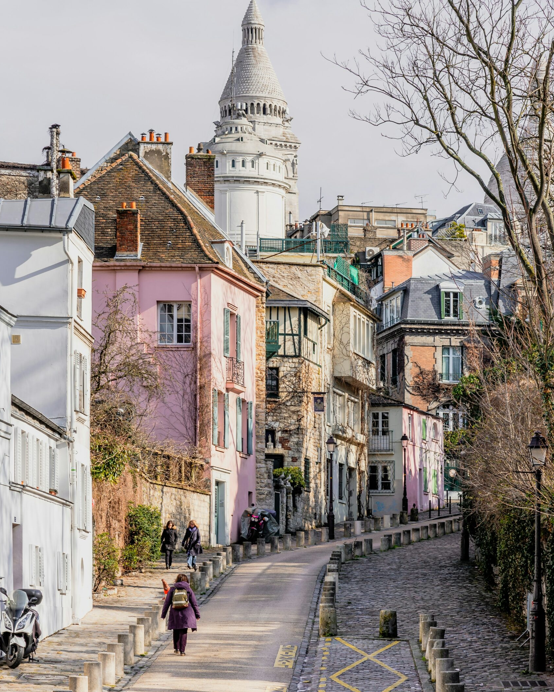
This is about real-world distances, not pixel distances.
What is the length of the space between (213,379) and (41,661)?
71.1 ft

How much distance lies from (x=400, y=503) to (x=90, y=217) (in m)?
40.0

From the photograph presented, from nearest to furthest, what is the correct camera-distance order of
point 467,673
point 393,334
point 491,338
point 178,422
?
point 467,673, point 491,338, point 178,422, point 393,334

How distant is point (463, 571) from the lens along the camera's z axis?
35.3 metres

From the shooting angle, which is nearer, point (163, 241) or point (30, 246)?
point (30, 246)

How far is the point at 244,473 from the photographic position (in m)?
45.5

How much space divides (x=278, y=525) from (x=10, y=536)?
25.2m

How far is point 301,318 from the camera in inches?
2033

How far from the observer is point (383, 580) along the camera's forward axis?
3295 centimetres

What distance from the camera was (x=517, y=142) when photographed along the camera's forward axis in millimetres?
23077

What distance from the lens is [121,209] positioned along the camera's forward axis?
42.5m

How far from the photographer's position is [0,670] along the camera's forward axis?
20.2 metres

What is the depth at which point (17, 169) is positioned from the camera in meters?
35.7

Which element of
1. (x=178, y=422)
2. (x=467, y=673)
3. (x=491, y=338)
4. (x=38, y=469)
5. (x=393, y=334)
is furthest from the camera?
(x=393, y=334)

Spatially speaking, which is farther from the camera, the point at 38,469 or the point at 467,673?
the point at 38,469

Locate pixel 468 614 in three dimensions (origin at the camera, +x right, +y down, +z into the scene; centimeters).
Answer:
(399, 561, 2748)

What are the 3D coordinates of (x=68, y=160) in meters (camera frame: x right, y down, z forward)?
(-5.29, -4.72, 33.65)

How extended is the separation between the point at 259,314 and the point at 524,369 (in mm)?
19966

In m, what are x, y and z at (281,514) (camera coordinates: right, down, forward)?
(0.18, 6.32, 49.37)

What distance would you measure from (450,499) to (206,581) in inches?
1667

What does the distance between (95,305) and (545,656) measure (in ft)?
77.4

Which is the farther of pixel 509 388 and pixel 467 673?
pixel 509 388

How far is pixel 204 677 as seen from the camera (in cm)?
1995
